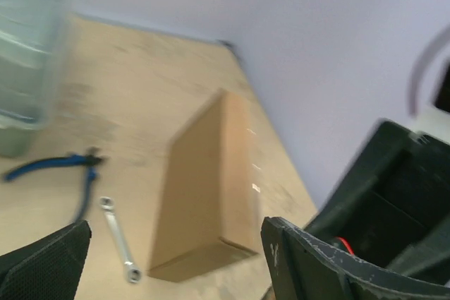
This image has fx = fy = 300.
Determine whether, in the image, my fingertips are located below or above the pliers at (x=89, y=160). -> In the image, the fingertips are below the pliers at (x=89, y=160).
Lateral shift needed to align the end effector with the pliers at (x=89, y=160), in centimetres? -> From here, 16.1 cm left.
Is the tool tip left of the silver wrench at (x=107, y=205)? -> Nope.
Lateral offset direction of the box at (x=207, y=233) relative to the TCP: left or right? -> Looks like right.
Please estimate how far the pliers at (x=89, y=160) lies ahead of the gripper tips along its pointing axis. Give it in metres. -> Roughly 0.253 m.
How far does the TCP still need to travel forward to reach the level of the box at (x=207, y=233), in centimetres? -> About 10.9 cm, forward only.
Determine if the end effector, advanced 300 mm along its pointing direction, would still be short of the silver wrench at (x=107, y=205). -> Nope.
